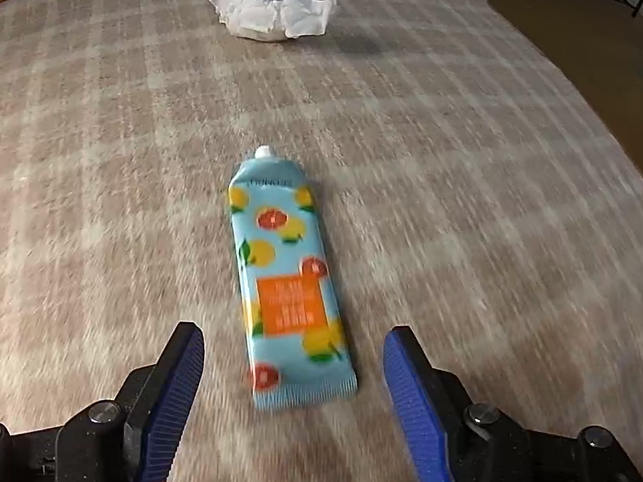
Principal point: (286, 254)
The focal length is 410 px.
Input: What is the position of the white tissue in cm, measured from the camera along the axes x forward, y left, z up?
Output: [22.6, 2.0, 13.5]
Input: position of the light-blue packet wrt camera, x forward, y left, z up, units cm?
Output: [14.4, -0.3, -4.4]
